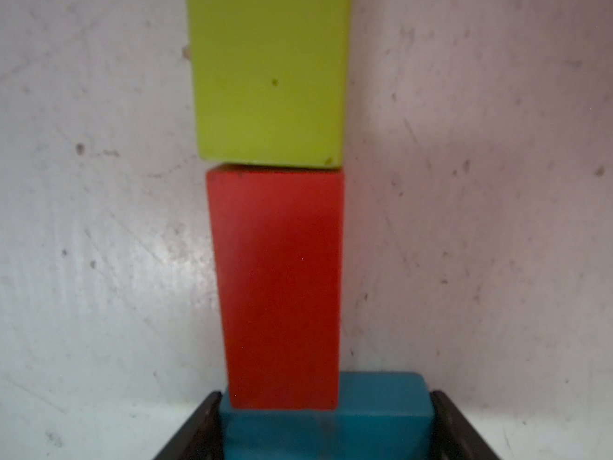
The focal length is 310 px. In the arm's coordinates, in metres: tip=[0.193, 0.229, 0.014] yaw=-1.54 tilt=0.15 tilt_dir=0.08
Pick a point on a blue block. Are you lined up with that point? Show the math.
Blue block: pixel (324, 454)
Going straight down, the gripper lands at: (334, 408)
Gap right in the image ≈ -0.002 m
Gap up in the image ≈ -0.007 m
Image right, in the arm's axes = (cos(yaw), sin(yaw)) = (cos(-1.54), sin(-1.54)) = (0.031, -1.000)
Image up, in the arm's axes = (-sin(yaw), cos(yaw)) = (1.000, 0.031)
Move = gap right × image right + gap up × image up = -0.002 × (0.031, -1.000) + (-0.007) × (1.000, 0.031) = (-0.007, 0.002) m
Target = tip + move = (0.193, 0.229) + (-0.007, 0.002) = (0.186, 0.231) m
Distance to move = √((-0.007)² + 0.002²) = 0.007 m
Lined up (within 0.02 m)? 0.007 < 0.02, so yes
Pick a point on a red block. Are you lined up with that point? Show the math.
Red block: pixel (281, 285)
Going straight down, the gripper lands at: (334, 408)
Gap right in the image ≈ -0.013 m
Gap up in the image ≈ 0.042 m
Image right, in the arm's axes = (cos(yaw), sin(yaw)) = (cos(-1.54), sin(-1.54)) = (0.031, -1.000)
Image up, in the arm's axes = (-sin(yaw), cos(yaw)) = (1.000, 0.031)
Move = gap right × image right + gap up × image up = -0.013 × (0.031, -1.000) + 0.042 × (1.000, 0.031) = (0.042, 0.014) m
Target = tip + move = (0.193, 0.229) + (0.042, 0.014) = (0.235, 0.243) m
Distance to move = √(0.042² + 0.014²) = 0.044 m
Lined up (within 0.02 m)? 0.044 ≥ 0.02, so no
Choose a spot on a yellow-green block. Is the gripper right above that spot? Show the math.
Yellow-green block: pixel (269, 58)
Going straight down, the gripper lands at: (334, 408)
Gap right in the image ≈ -0.013 m
Gap up in the image ≈ 0.087 m
Image right, in the arm's axes = (cos(yaw), sin(yaw)) = (cos(-1.54), sin(-1.54)) = (0.031, -1.000)
Image up, in the arm's axes = (-sin(yaw), cos(yaw)) = (1.000, 0.031)
Move = gap right × image right + gap up × image up = -0.013 × (0.031, -1.000) + 0.087 × (1.000, 0.031) = (0.087, 0.016) m
Target = tip + move = (0.193, 0.229) + (0.087, 0.016) = (0.280, 0.245) m
Distance to move = √(0.087² + 0.016²) = 0.088 m
Lined up (within 0.02 m)? 0.088 ≥ 0.02, so no
